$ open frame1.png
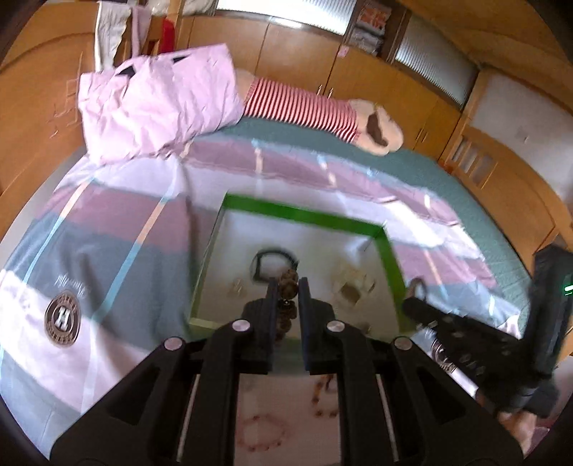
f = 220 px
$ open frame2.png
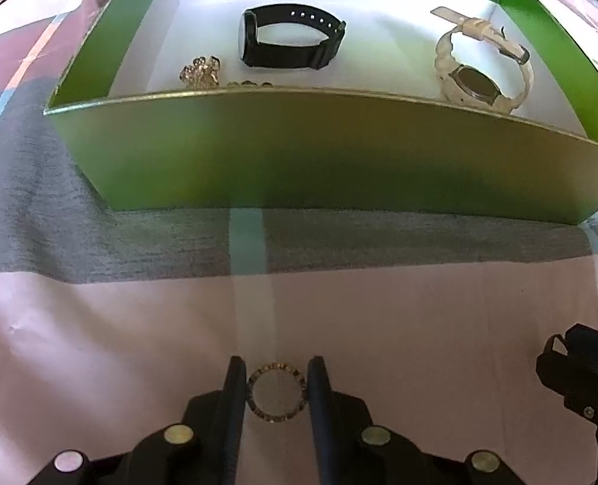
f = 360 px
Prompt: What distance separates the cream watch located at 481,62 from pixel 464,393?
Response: Around 24.5 centimetres, point to point.

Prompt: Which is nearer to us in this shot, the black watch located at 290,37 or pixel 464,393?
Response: Pretty sure it's pixel 464,393.

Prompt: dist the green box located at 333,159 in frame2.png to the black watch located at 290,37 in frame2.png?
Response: About 14.3 centimetres.

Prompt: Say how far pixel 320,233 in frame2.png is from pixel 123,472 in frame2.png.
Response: About 12.4 centimetres apart.

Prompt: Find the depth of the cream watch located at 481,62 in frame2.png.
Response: It's roughly 23.9 centimetres from the lens.

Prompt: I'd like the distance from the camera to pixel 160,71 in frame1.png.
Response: That's 40.1 centimetres.

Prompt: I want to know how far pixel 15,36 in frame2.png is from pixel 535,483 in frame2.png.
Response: 53.3 centimetres

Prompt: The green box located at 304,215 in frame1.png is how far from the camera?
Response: Approximately 35.2 centimetres.

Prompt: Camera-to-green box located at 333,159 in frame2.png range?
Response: Close to 13.5 centimetres.

